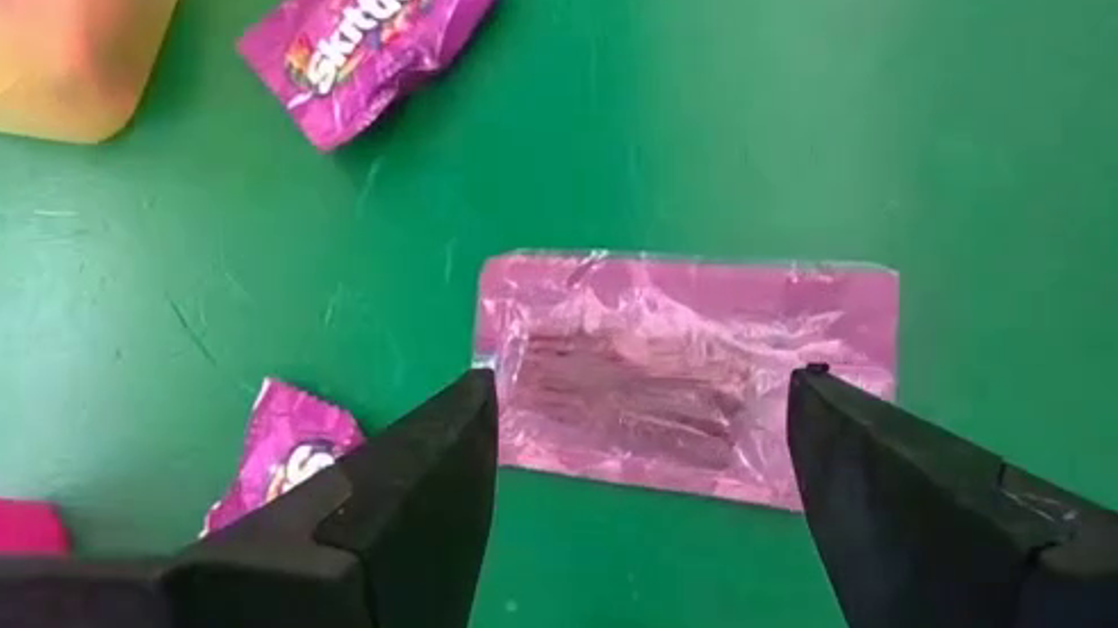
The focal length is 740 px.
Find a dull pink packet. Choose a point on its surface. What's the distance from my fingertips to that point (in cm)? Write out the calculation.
Where the fingertips would meet: at (646, 400), depth ≈ 11.0 cm
Dull pink packet: at (691, 376), depth ≈ 19.4 cm
Ahead = object depth − fingertip depth = 19.4 − 11.0 = 8.4 cm
Right of the fingertips ≈ 2.0 cm
Down from the fingertips ≈ 0.9 cm
Total distance = √(ahead² + right² + down²) = √(8.4² + 2.0² + 0.9²) = 8.7 cm
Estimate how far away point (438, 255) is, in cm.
22.4
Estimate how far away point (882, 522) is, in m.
0.08
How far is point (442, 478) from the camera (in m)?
0.08
